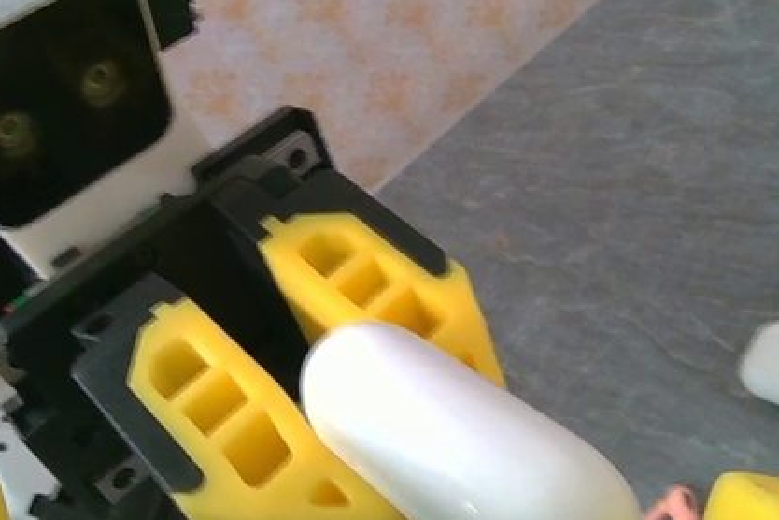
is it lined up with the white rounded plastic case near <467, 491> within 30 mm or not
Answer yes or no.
yes
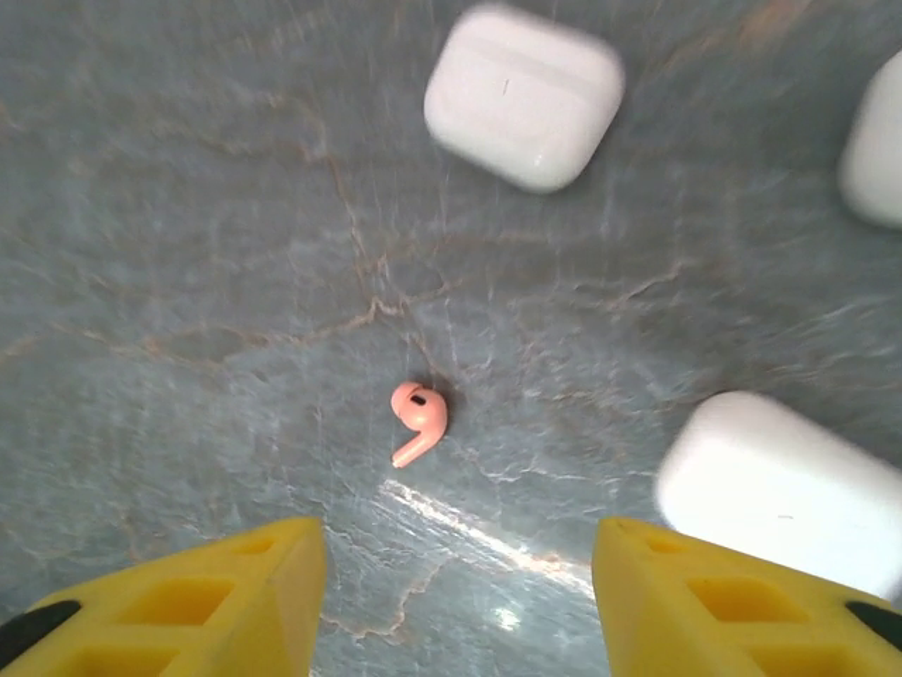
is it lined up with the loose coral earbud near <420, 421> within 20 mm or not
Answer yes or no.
no
